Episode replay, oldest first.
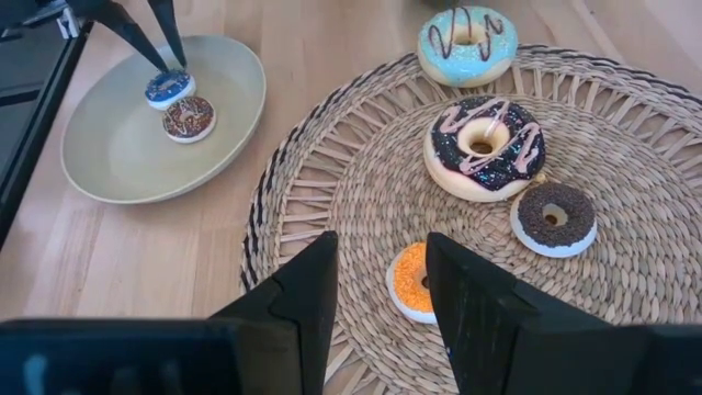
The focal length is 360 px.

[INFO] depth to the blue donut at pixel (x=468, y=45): 29.2 cm
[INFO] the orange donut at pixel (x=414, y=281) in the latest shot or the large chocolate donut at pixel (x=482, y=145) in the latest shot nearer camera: the orange donut
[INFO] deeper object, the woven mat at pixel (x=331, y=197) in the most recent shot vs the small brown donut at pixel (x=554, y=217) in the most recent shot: the woven mat
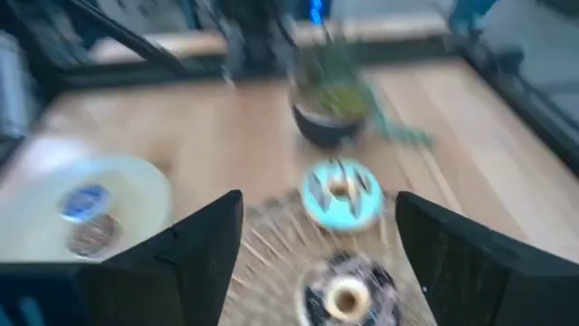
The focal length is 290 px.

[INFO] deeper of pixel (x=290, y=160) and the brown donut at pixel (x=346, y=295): pixel (x=290, y=160)
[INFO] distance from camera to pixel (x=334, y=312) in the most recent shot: 22.1 cm
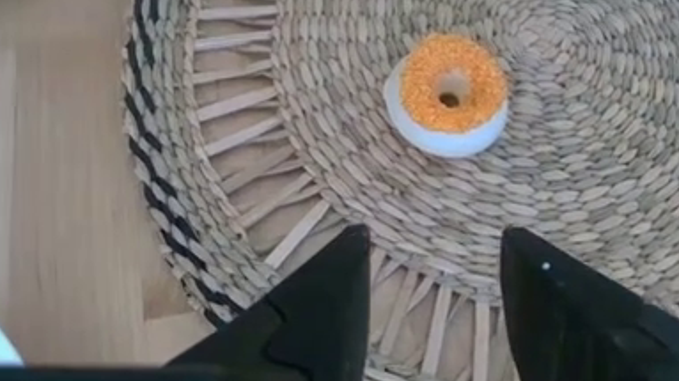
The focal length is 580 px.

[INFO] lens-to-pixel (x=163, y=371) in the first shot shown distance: 3.6 cm
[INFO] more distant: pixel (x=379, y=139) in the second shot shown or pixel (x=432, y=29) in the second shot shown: pixel (x=432, y=29) in the second shot shown
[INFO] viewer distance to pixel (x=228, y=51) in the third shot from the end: 36.0 cm
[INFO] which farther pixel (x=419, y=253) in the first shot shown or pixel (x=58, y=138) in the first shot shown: pixel (x=58, y=138) in the first shot shown
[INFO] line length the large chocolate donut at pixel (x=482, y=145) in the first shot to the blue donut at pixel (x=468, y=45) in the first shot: 9.8 cm
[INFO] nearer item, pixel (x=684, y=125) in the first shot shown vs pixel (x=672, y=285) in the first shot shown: pixel (x=672, y=285) in the first shot shown
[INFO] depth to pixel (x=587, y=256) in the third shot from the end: 22.3 cm
